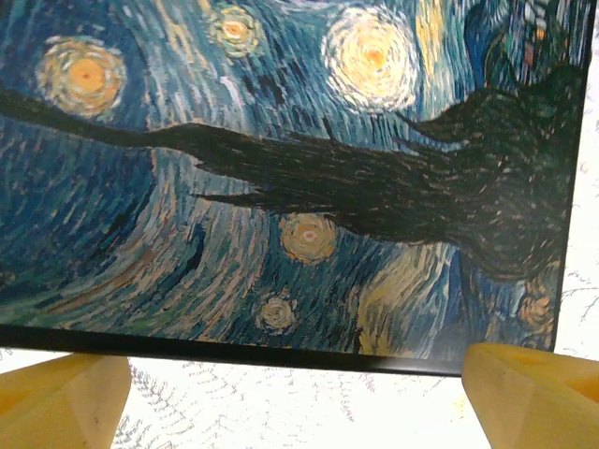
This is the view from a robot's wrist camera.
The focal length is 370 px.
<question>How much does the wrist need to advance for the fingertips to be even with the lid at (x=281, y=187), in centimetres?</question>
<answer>1.9 centimetres</answer>
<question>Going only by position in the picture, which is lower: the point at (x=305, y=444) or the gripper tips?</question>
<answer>the point at (x=305, y=444)</answer>
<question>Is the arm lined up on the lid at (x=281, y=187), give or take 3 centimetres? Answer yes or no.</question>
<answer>no</answer>
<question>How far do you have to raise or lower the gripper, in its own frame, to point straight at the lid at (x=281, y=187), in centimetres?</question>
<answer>up by 4.0 centimetres</answer>
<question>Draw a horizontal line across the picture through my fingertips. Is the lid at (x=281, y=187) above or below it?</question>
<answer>above</answer>
